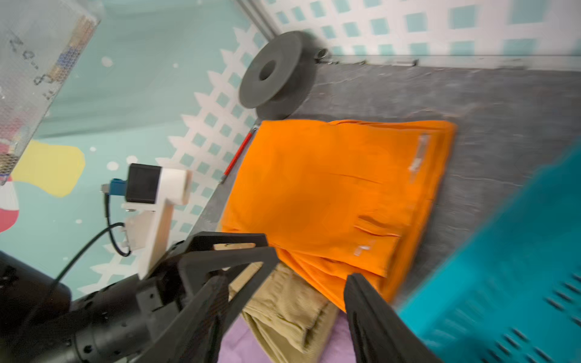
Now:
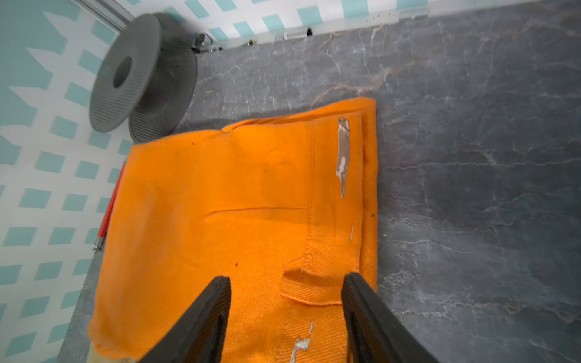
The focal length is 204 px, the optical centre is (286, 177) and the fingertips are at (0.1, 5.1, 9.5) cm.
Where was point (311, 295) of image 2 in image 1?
[374, 229]
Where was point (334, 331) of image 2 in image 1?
[386, 246]
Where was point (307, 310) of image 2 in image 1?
[370, 235]
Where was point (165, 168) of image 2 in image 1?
[284, 140]
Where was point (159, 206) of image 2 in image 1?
[278, 163]
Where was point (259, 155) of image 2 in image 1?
[355, 145]
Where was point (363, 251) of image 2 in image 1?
[416, 218]
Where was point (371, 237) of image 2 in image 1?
[424, 213]
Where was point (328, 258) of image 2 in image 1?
[389, 215]
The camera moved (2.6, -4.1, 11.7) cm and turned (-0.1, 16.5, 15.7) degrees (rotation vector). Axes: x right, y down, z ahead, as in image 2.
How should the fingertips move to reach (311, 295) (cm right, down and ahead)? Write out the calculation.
Same point in image 1: (374, 229)
Lens distortion: small
Without the rotation = (374, 229) rotated by (0.1, -16.5, -15.7) degrees = (321, 208)
Shift in y = 208 - 295 = -87 px
Pixels from centre = 208 - 177 = 31 px
Depth = (focal length * move down - pixels from centre * move ahead) / shift = (204 * (-4.1) - 31 * 11.7) / (-87) = (-836.4 - 362.7) / (-87) = -1199.1 / (-87) = 13.8 cm
Right of the camera: about 1.7 cm
Down from the camera: about 7.4 cm
Offset = (right, down, depth) - fingertips = (1.7, 7.4, 13.8) - (0.1, 5.1, 9.5) = (1.6, 2.3, 4.3) cm
Would the fingertips close on that exact spot? no
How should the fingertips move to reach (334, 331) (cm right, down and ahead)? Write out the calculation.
Same point in image 1: (386, 246)
Lens distortion: small
Without the rotation = (386, 246) rotated by (0.1, -16.5, -15.7) degrees = (334, 220)
Shift in y = 220 - 331 = -111 px
Pixels from centre = 220 - 177 = 43 px
Depth = (focal length * move down - pixels from centre * move ahead) / shift = (204 * (-4.1) - 43 * 11.7) / (-111) = (-836.4 - 503.1) / (-111) = -1339.5 / (-111) = 12.1 cm
Right of the camera: about 2.9 cm
Down from the camera: about 8.6 cm
Offset = (right, down, depth) - fingertips = (2.9, 8.6, 12.1) - (0.1, 5.1, 9.5) = (2.8, 3.5, 2.6) cm
Would the fingertips close on that exact spot? no
